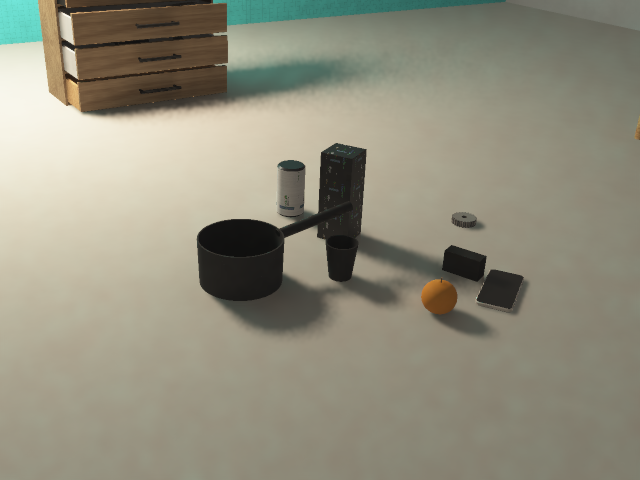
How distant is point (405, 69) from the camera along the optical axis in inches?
123.27

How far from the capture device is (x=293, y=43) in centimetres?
348.6

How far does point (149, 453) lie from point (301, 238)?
72.4 cm

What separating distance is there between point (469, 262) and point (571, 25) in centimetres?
312.8

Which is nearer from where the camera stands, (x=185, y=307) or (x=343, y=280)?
(x=185, y=307)

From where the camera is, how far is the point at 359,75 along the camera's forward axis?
9.877 ft

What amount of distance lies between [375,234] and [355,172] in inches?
7.16

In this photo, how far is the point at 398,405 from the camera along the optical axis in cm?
118.2

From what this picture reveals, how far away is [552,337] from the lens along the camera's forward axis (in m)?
1.373

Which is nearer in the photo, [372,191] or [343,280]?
[343,280]

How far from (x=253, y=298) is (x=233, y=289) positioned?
0.044 metres

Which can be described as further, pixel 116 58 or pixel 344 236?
pixel 116 58

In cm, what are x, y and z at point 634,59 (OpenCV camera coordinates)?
(145.1, -83.3, 348.5)

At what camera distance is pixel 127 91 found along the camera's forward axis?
2.471m

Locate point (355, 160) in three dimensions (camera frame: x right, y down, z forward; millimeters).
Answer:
(75, -168, 1593)

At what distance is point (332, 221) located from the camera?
1661 millimetres

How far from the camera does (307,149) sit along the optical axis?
2213 millimetres
